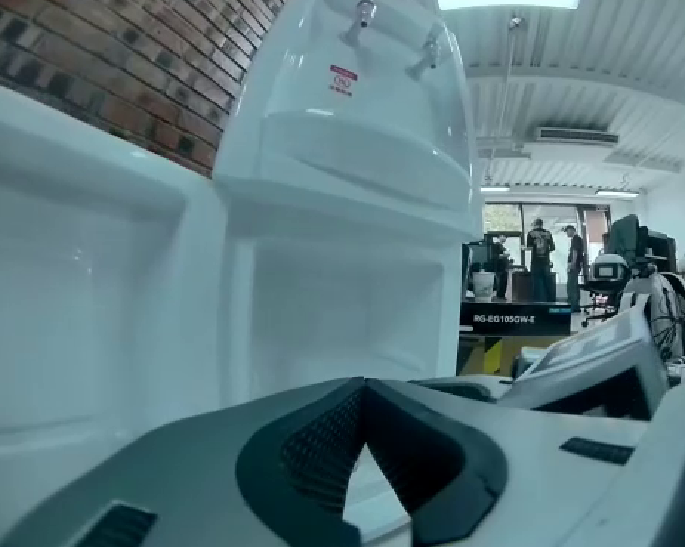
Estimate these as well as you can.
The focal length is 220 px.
> How far is the spot at (543, 126) from where the picture was taken?
about 213.7 cm
> Work out how far the spot at (426, 83) is from the camera's viewpoint.
about 25.0 cm
> The spot at (539, 107) or the spot at (543, 244), farther from camera?
the spot at (543, 244)
> How far does the camera sit from the spot at (309, 188)?
about 15.4 cm
> Please identify which of the spot at (198, 124) and the spot at (216, 216) is nearest the camera.
the spot at (216, 216)
> what's the real distance the spot at (543, 126) to the spot at (539, 107)
about 45.3 cm
> Could you tell me how far apart the spot at (426, 83) and the spot at (543, 244) really are?
about 408.0 cm
